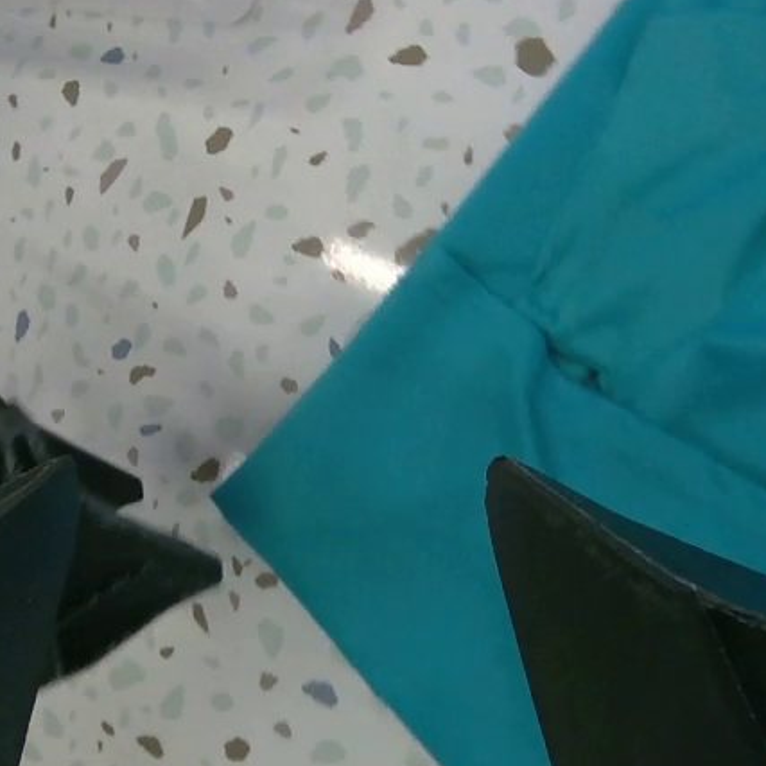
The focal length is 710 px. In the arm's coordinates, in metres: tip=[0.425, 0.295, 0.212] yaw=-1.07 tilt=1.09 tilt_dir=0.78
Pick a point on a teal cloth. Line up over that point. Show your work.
Teal cloth: at (621, 322)
Where the gripper would land: (478, 487)
Gap right in the picture ≈ 0.062 m
Gap up in the picture ≈ 0.065 m
Picture right, in the arm's axes = (cos(yaw), sin(yaw)) = (cos(-1.07), sin(-1.07)) = (0.480, -0.877)
Picture up, in the arm's axes = (-sin(yaw), cos(yaw)) = (0.877, 0.480)
Move = gap right · picture right + gap up · picture up = 0.062 · (0.480, -0.877) + 0.065 · (0.877, 0.480) = (0.087, -0.023) m
Target = tip + move = (0.425, 0.295) + (0.087, -0.023) = (0.512, 0.272) m
Length of the move = √(0.087² + (-0.023)²) = 0.090 m
Lined up before the move (within 0.02 m)? 0.090 ≥ 0.02, so no
